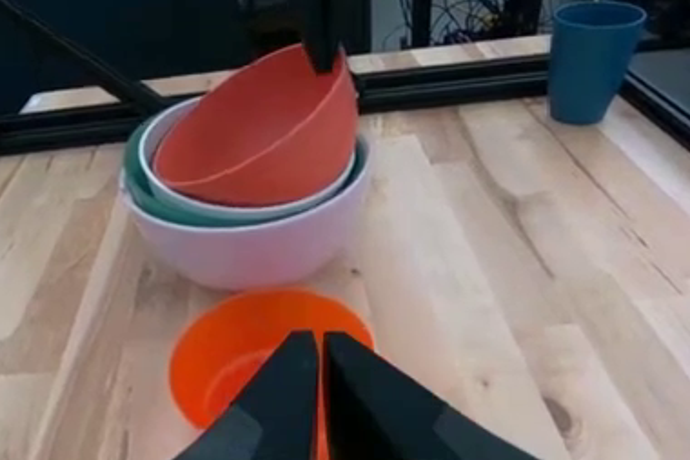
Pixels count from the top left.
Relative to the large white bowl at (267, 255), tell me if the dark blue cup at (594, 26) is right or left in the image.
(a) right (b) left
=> (a)
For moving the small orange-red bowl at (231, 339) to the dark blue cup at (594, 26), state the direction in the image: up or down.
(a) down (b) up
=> (b)
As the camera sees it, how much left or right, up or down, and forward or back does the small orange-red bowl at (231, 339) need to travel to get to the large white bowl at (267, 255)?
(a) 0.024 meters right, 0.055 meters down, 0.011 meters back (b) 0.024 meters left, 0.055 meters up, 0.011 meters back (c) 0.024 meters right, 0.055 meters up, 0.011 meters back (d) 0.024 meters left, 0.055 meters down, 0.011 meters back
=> (c)
